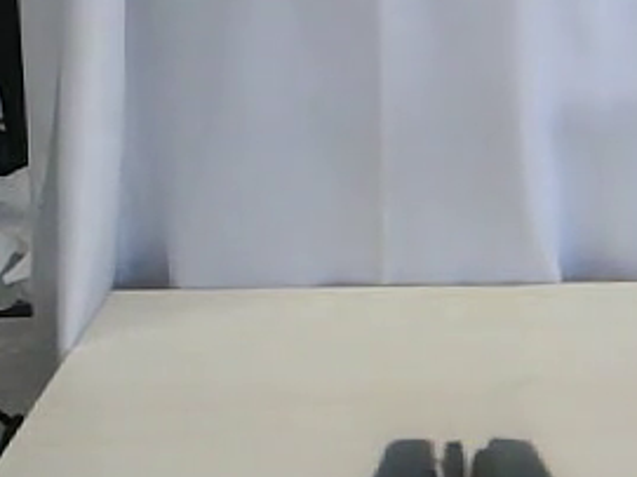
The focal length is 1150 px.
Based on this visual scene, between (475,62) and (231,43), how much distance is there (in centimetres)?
13.8

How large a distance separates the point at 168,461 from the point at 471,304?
0.208 metres

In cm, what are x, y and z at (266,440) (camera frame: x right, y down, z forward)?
(-2.4, 9.7, 56.1)

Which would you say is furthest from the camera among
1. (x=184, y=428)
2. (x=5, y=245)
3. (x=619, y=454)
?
(x=5, y=245)

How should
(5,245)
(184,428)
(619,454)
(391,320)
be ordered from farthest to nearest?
(5,245), (391,320), (184,428), (619,454)

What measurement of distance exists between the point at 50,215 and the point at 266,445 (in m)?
0.225

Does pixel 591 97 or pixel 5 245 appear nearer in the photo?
pixel 591 97

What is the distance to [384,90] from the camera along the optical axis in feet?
2.159

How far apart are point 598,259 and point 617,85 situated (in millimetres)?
109

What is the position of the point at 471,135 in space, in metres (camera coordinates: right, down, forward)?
(0.087, -0.060, 0.659)

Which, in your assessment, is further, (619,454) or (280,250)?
(280,250)

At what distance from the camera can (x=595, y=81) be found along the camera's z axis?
2.121 feet

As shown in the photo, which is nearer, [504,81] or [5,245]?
[504,81]

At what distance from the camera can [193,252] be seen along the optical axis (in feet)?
2.368

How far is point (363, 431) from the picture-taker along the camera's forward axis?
55.8cm

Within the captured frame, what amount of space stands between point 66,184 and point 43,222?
1.53 inches

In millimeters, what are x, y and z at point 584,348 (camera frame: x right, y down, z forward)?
(142, 60, 610)

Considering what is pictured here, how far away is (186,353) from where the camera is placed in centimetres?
65.3

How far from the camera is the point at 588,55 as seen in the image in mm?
641

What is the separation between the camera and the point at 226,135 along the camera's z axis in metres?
0.690

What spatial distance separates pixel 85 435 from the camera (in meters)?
0.588

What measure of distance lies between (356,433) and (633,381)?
0.471ft

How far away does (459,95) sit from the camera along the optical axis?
0.651 meters
